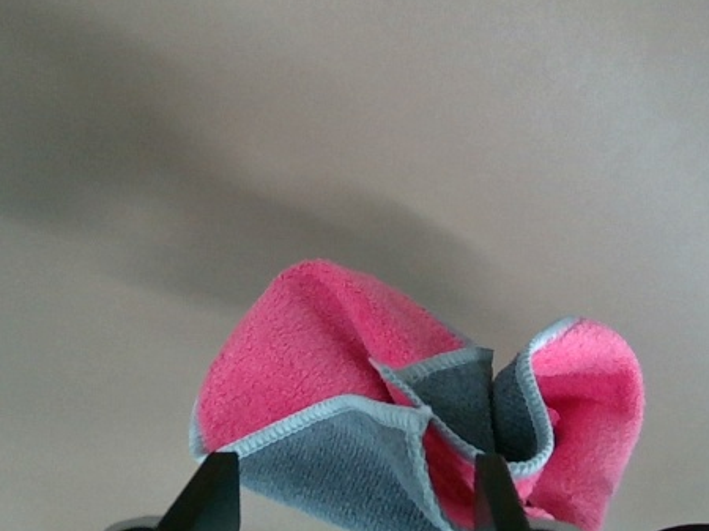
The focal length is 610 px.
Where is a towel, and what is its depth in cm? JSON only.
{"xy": [356, 408], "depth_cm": 17.4}
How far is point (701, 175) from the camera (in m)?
0.50
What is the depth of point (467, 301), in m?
0.48
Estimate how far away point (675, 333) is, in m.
0.63
